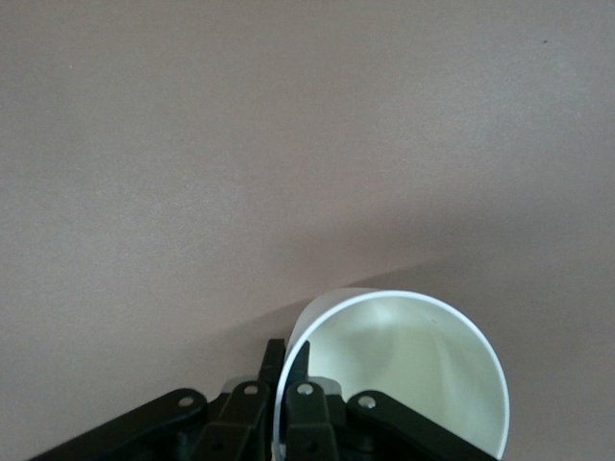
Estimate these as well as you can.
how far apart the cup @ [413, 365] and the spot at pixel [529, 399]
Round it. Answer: Roughly 4 inches in a straight line.
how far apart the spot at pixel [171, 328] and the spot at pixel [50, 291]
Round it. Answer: Roughly 3 inches in a straight line.
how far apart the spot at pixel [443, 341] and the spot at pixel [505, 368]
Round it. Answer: Roughly 4 inches in a straight line.
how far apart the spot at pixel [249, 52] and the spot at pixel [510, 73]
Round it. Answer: Roughly 6 inches in a straight line.
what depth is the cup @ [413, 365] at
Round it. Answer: Looks like 7 inches.
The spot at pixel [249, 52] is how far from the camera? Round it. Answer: It's roughly 9 inches from the lens.
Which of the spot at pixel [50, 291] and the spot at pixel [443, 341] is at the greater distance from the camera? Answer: The more distant is the spot at pixel [50, 291].
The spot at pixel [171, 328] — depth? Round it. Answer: It's roughly 9 inches from the lens.
